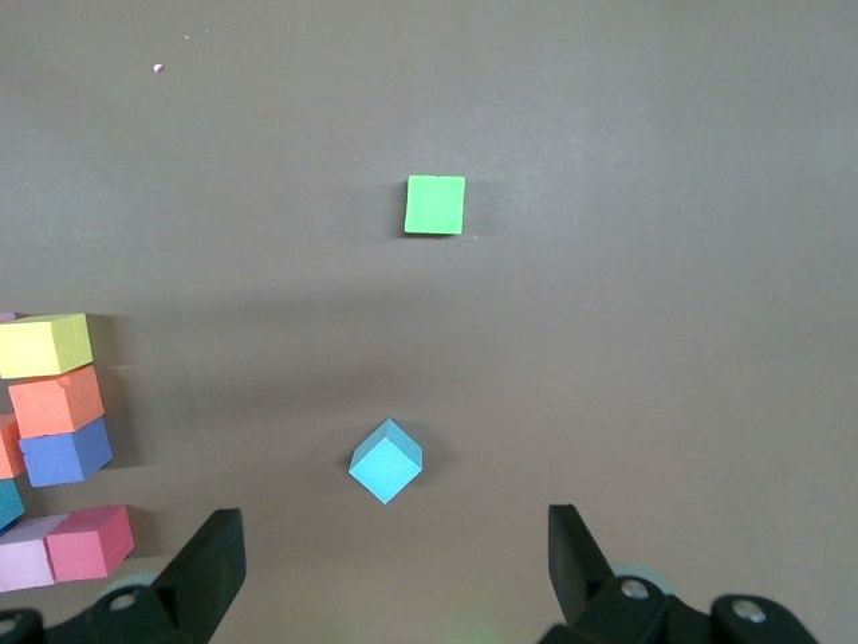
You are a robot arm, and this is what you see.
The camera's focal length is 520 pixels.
* **the small matte green cube L-R distance from jaws (m; positive means right):** 0.019
* **lateral gap from the fingertips to the light blue block at (x=389, y=459) (m; positive means right):** -0.034
* **jaw tips to the light blue block at (x=389, y=459) forward along the gripper's pointing direction (m):** 0.412
* **remaining stroke from the jaw tips to the small matte green cube (m):** 0.391
* **the small matte green cube height off gripper centerline, wrist view (m; use signs: + is down):** -0.146
